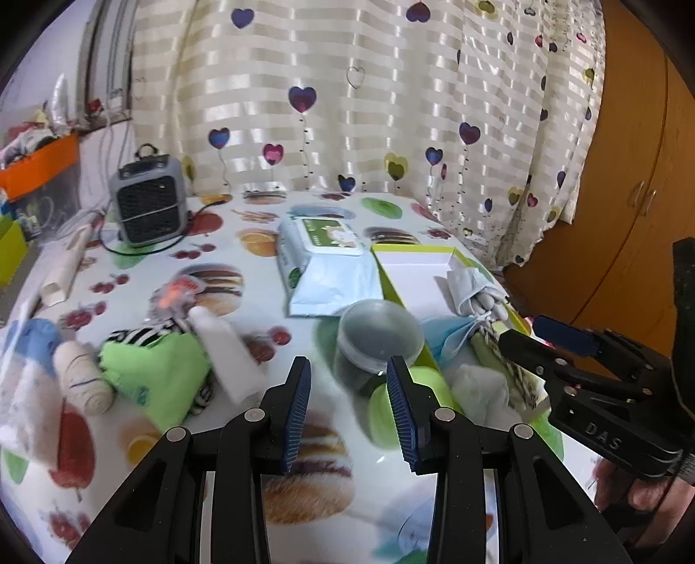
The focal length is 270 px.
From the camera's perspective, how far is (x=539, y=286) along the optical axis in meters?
0.866

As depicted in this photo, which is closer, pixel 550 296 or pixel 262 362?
pixel 262 362

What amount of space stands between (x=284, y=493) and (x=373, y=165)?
665mm

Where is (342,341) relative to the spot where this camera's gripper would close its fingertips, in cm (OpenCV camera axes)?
(-0.3, 0.0, 7.0)

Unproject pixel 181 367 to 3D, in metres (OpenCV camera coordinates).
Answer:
(-0.133, 0.058, 0.181)

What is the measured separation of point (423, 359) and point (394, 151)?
554 mm

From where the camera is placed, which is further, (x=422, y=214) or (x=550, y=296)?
(x=550, y=296)

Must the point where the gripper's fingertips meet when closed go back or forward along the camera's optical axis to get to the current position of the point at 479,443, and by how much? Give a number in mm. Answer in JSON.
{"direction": "back", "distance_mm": 68}

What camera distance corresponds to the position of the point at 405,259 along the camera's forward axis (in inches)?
15.26

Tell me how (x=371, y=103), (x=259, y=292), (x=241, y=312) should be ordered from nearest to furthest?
(x=241, y=312)
(x=259, y=292)
(x=371, y=103)

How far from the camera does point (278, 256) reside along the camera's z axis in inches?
14.13

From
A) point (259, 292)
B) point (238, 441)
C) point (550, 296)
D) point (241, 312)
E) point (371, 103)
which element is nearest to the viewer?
point (238, 441)

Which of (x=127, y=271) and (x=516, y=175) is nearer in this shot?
(x=127, y=271)

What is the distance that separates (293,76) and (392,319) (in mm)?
536

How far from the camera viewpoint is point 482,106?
52.8 centimetres

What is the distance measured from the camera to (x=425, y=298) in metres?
0.340

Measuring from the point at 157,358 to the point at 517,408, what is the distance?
1.093 feet

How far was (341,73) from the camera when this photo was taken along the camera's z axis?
410 millimetres

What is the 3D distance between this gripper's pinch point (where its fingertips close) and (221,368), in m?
0.117

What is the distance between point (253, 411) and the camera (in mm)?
78

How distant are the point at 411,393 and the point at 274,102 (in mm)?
591

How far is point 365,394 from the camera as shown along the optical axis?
22.2 cm

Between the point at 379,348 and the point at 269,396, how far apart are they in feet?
0.392

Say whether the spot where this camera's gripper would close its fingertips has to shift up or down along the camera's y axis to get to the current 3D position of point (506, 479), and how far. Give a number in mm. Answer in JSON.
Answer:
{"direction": "down", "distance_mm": 19}

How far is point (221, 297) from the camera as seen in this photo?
28.5 centimetres

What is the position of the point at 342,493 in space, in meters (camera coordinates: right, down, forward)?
(-0.004, 0.148, 0.159)

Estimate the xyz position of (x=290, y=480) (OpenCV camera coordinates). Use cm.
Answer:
(-4.2, 13.8, 16.1)
